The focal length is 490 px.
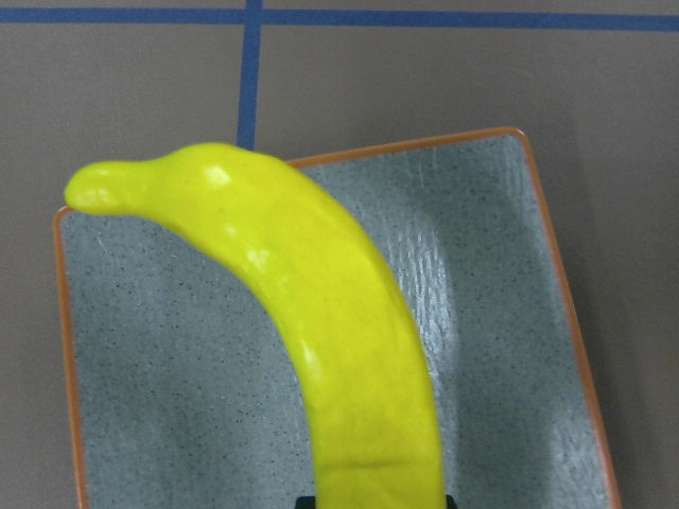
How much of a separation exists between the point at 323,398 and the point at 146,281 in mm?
121

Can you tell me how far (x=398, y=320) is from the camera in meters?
0.131

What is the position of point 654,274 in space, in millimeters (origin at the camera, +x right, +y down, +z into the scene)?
(170, 10, 265)

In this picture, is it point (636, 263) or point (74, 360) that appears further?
point (636, 263)

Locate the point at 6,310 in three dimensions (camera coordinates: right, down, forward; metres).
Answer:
(-0.185, 0.030, 0.274)

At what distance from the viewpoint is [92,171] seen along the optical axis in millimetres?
165

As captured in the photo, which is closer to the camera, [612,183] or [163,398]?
[163,398]

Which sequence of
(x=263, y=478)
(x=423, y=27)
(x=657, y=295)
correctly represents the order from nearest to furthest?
(x=263, y=478), (x=657, y=295), (x=423, y=27)

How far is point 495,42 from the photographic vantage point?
0.940 ft

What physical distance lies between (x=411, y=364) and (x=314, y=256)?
3.8 centimetres

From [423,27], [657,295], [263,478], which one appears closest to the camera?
[263,478]

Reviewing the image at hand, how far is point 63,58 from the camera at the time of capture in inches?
11.54

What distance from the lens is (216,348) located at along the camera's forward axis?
212mm

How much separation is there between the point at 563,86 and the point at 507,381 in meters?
0.178

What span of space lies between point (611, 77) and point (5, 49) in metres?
0.358

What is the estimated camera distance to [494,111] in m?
0.281

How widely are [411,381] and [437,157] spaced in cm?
11.7

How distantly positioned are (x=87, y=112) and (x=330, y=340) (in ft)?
0.789

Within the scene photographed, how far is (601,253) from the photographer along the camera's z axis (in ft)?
0.878

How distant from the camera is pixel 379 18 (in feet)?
0.954

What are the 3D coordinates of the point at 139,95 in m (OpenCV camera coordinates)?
(-0.117, -0.094, 0.288)

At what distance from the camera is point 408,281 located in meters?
0.215

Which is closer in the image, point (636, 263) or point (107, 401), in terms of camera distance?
point (107, 401)
